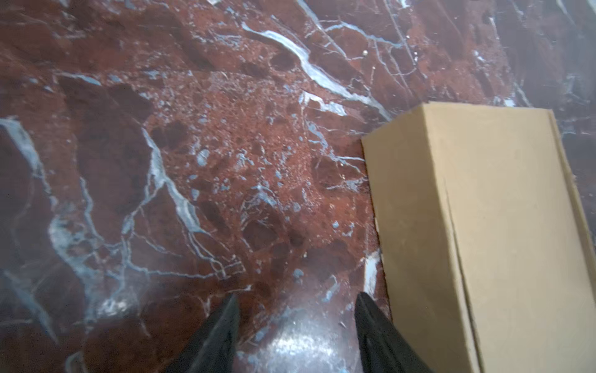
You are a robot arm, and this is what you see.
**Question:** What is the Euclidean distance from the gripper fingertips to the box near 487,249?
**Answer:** roughly 10.7 cm

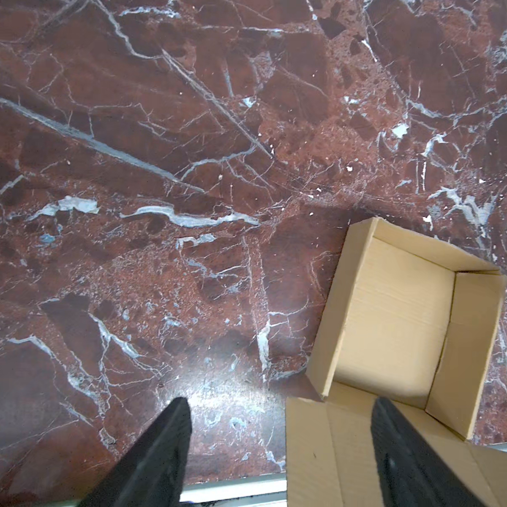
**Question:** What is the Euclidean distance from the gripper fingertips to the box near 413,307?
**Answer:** roughly 26.7 cm

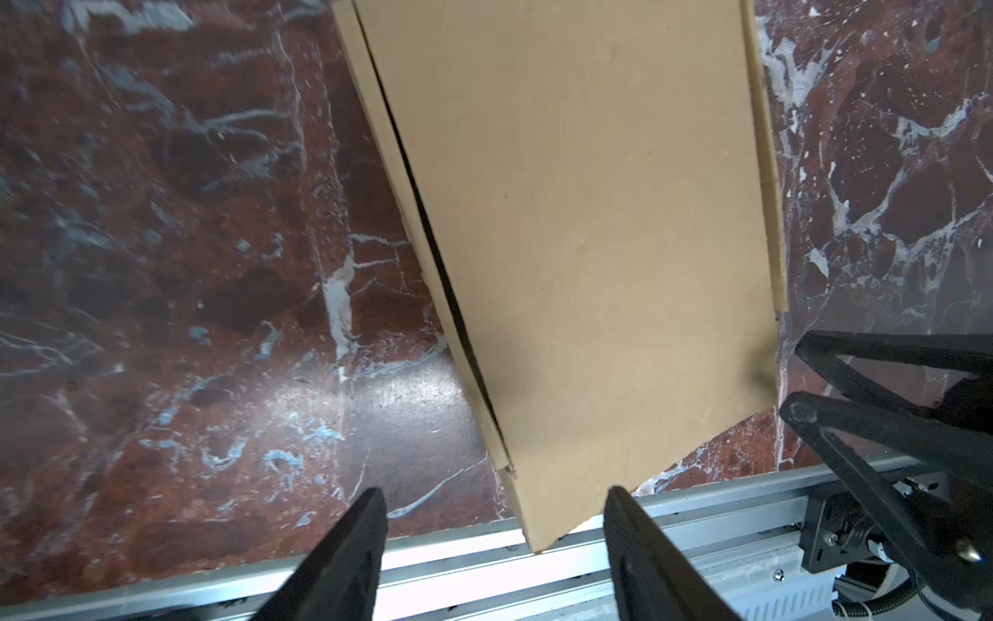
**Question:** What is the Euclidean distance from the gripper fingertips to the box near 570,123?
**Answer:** roughly 11.8 cm

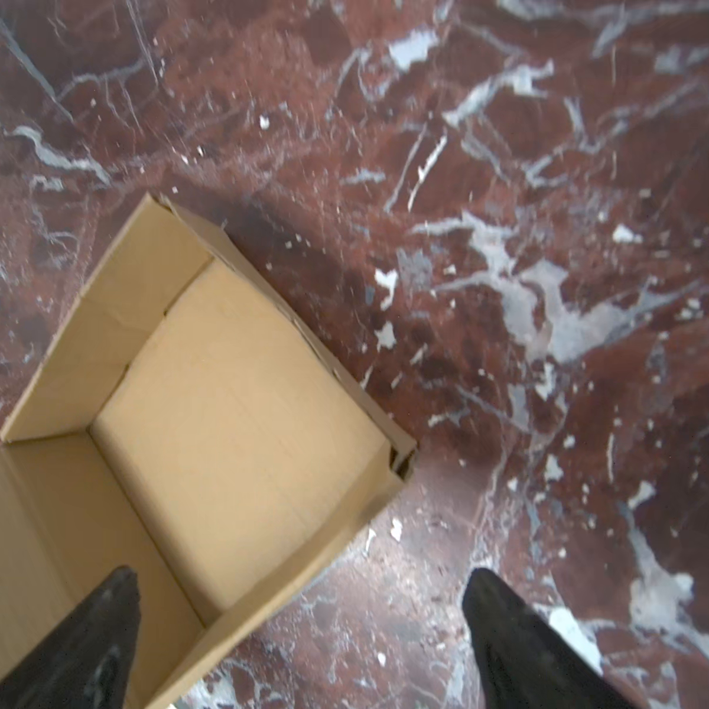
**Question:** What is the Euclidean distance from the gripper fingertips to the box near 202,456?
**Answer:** roughly 13.9 cm

